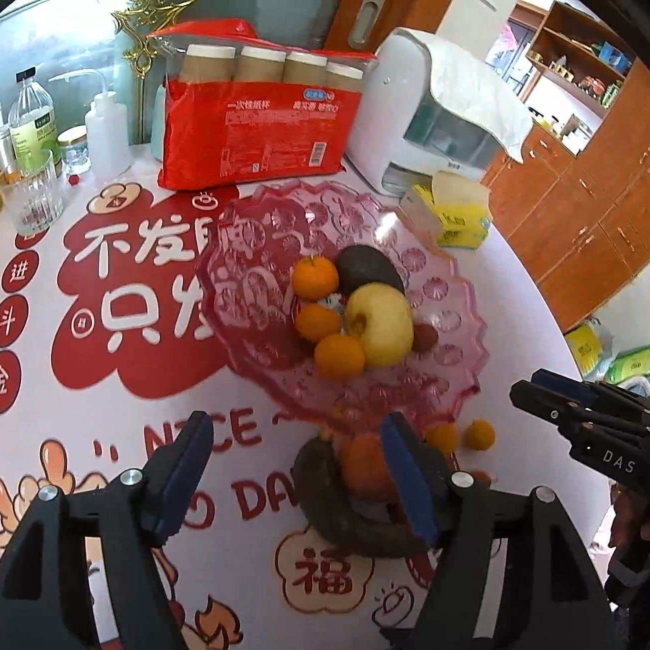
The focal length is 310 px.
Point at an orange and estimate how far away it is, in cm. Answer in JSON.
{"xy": [338, 355], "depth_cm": 23.4}
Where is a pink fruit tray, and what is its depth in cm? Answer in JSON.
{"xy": [265, 231], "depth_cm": 29.4}
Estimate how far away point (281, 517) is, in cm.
20.8
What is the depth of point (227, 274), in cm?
23.9
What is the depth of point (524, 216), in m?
1.389
